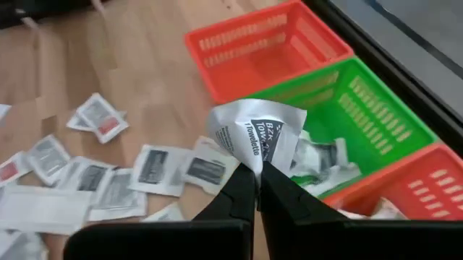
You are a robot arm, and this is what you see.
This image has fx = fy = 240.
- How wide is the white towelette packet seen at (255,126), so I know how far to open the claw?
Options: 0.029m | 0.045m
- 0.045m
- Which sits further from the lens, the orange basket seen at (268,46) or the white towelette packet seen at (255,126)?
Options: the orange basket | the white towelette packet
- the orange basket
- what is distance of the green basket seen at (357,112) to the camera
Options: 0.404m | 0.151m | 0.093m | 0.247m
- 0.247m
